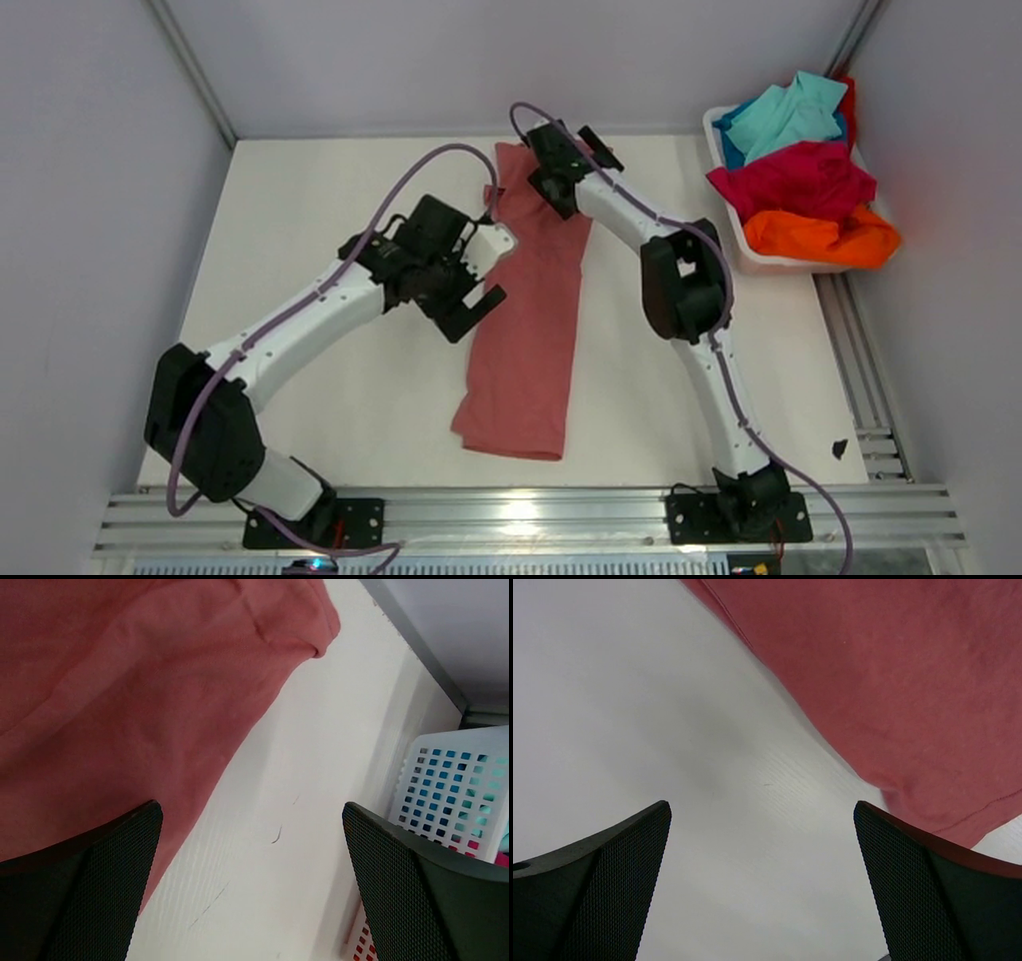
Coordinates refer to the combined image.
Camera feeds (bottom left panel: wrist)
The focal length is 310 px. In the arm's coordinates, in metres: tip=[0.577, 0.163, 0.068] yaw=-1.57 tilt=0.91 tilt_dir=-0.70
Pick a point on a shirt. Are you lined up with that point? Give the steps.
Shirt: at (119, 698)
Spot straight below the gripper: (207, 789)
Offset right in the picture ~ -0.046 m
Offset up in the picture ~ 0.050 m
Picture right, in the arm's axes = (cos(yaw), sin(yaw)) = (cos(-1.57), sin(-1.57)) = (0.001, -1.000)
Picture up, in the arm's axes = (-sin(yaw), cos(yaw)) = (1.000, 0.001)
Move = offset right * picture right + offset up * picture up = -0.046 * (0.001, -1.000) + 0.050 * (1.000, 0.001) = (0.050, 0.046) m
Target = tip + move = (0.577, 0.163) + (0.050, 0.046) = (0.627, 0.209) m
Length of the move = sqrt(0.050**2 + 0.046**2) = 0.068 m
Lined up (within 0.02 m)? 0.068 >= 0.02, so no
